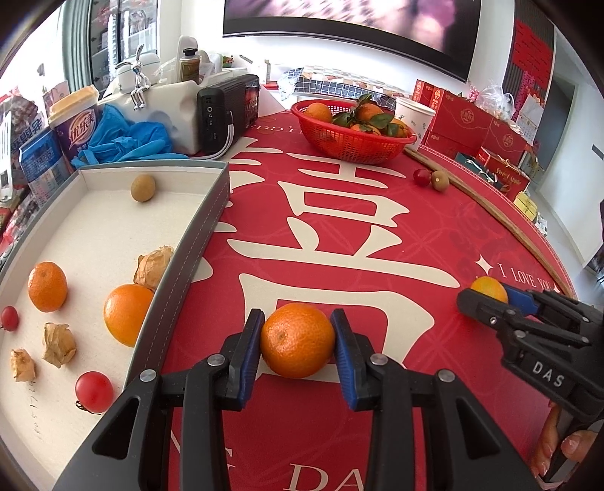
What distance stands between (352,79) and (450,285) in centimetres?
155.4

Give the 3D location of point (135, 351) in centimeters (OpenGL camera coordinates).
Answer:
(-6.9, -4.0, -7.6)

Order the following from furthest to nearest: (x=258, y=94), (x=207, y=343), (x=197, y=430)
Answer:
(x=258, y=94) → (x=207, y=343) → (x=197, y=430)

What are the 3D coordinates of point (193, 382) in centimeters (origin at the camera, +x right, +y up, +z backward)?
(-3.4, -4.1, -6.3)

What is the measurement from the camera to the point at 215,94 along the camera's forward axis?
189 millimetres

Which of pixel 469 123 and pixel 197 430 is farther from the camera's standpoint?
pixel 469 123

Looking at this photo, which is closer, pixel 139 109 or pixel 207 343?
pixel 207 343

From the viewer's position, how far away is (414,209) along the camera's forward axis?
21.6cm

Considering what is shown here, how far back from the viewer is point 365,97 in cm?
23.6

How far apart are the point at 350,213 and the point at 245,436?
0.605 feet

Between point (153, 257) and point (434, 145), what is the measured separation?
4.902 ft

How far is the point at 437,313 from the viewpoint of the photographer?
14.0 cm

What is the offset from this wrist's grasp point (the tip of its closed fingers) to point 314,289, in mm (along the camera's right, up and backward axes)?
(12, 15, -16)

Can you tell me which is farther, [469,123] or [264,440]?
[469,123]

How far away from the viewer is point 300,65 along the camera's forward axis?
50.76 inches

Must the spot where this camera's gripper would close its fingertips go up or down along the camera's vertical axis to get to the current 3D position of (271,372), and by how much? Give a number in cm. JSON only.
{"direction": "down", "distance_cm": 2.5}

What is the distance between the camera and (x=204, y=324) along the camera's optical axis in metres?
0.124

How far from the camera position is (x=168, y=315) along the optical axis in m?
0.110

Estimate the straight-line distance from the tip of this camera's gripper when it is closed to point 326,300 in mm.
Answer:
24

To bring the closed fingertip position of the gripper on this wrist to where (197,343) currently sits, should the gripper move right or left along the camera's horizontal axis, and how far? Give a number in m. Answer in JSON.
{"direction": "left", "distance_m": 0.055}

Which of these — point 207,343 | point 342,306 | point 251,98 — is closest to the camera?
point 207,343

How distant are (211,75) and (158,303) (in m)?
0.283

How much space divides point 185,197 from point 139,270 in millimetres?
99

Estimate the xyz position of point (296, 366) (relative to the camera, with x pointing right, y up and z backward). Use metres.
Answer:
(0.000, -0.045, -0.089)

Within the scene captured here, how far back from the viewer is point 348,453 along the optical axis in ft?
0.274

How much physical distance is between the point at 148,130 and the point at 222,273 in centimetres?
20.8

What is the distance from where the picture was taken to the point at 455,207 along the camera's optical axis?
0.770ft
